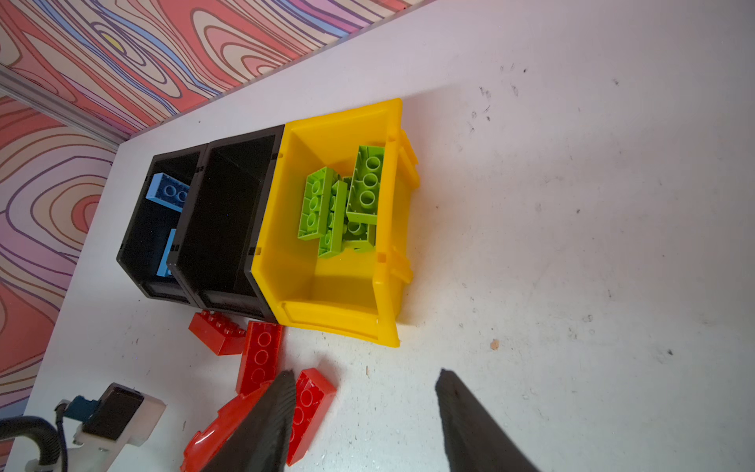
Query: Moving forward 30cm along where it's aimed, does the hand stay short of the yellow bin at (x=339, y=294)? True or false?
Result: false
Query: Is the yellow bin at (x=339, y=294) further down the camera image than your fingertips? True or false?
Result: false
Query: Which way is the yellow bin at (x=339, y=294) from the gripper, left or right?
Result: left
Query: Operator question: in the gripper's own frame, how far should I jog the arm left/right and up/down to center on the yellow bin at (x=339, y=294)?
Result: 3.1cm left and 8.4cm down
